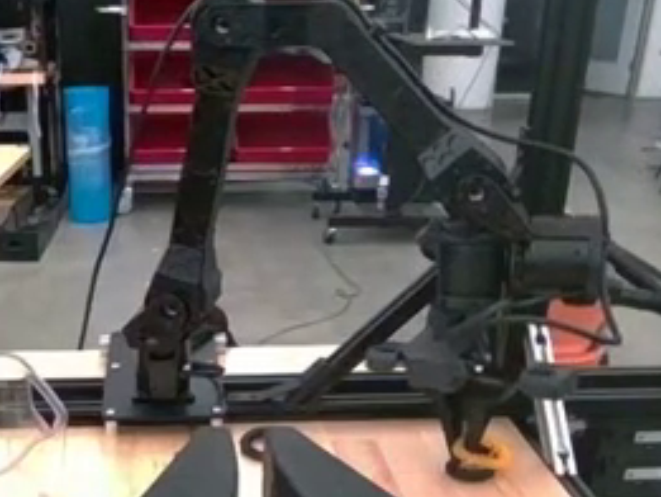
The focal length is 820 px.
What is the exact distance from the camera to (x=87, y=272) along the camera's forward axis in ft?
11.662

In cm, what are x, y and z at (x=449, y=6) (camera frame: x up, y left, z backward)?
(116.4, -54.6, -427.7)

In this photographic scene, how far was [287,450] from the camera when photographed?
9.4cm

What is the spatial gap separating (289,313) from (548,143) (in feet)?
8.250

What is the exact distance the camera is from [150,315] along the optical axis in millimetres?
793

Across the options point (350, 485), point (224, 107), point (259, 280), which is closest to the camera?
point (350, 485)

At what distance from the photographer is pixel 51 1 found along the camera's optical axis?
173.78 inches

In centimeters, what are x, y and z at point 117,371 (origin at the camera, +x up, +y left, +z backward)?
(-13.3, 23.1, -86.2)

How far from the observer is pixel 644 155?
548.0 cm

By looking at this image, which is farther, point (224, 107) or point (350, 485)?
point (224, 107)

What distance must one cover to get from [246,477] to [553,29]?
484 millimetres

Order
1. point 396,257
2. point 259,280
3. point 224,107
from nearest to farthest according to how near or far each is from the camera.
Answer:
1. point 224,107
2. point 259,280
3. point 396,257

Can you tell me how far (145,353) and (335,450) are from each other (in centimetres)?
21.1

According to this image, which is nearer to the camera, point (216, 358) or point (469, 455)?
point (469, 455)

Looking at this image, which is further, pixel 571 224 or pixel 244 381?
pixel 244 381

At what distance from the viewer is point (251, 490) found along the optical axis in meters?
0.721

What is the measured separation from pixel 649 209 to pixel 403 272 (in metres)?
1.544

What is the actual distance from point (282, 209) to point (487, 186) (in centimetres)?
400.3

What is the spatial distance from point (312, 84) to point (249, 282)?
137.9cm

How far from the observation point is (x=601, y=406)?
0.902m

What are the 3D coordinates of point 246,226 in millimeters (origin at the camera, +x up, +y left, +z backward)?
(112, 452, -4349)

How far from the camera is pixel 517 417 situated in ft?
2.892

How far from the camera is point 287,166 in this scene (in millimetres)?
4588
